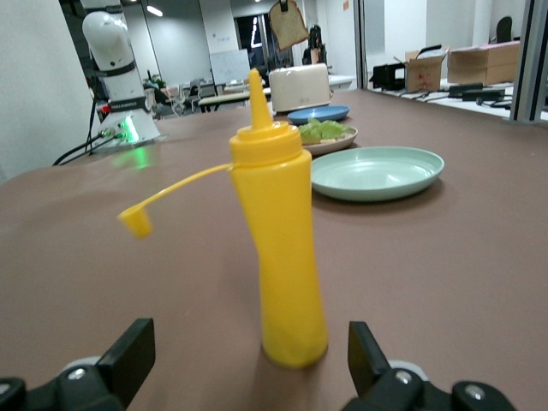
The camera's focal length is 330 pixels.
**Question:** Should the jaws be shifted right to match up with the mint green plate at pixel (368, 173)?
A) No B) Yes
**Answer:** B

**Question:** I'm trying to aim at the yellow squeeze bottle at pixel (269, 170) — tell me the sideways and up/down shift.
A) right 8 mm, up 77 mm B) right 8 mm, down 77 mm
**Answer:** A

